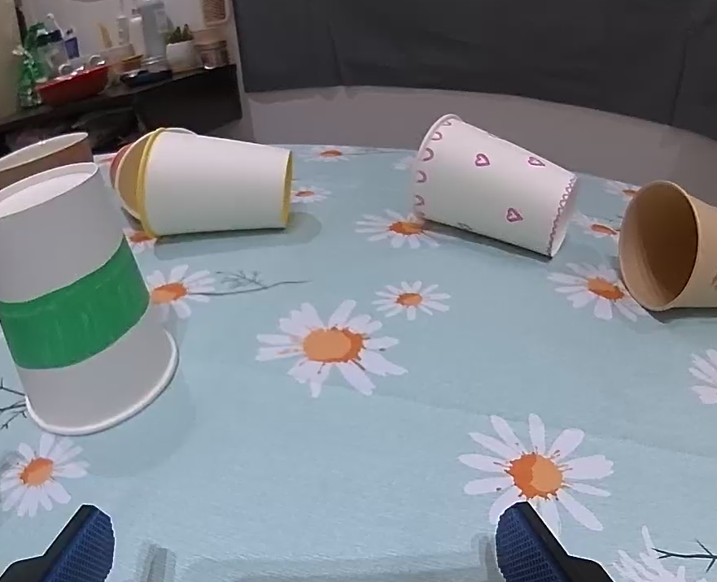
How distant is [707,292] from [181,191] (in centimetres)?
30.5

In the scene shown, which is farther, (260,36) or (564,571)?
(260,36)

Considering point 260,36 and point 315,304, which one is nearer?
point 315,304

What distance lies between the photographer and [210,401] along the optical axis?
0.185m

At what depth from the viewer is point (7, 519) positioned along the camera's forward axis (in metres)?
0.129

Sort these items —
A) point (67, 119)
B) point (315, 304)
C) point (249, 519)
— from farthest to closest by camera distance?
point (67, 119), point (315, 304), point (249, 519)

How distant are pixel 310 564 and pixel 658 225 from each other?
261 millimetres

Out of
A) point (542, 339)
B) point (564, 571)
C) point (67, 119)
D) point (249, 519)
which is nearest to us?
point (564, 571)

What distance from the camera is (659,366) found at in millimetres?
202

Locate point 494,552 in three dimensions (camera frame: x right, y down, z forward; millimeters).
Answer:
(42, 74, 128)

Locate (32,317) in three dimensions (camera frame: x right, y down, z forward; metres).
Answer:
(-0.111, 0.005, 0.147)

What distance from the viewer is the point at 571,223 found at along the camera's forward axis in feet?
1.128

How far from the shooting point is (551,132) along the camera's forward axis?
90.2 centimetres

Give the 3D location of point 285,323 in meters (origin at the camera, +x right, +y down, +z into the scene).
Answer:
(-0.034, 0.015, 0.232)

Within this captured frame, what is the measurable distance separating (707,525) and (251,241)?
0.287m

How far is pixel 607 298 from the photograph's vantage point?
0.825 feet

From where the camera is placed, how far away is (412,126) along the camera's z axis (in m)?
0.989

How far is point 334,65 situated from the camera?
0.973 m

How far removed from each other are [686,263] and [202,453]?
28.4 centimetres

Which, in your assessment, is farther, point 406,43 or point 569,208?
point 406,43

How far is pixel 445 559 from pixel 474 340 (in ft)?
0.359

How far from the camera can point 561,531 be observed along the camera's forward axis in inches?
5.21

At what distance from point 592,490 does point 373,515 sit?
0.075 meters
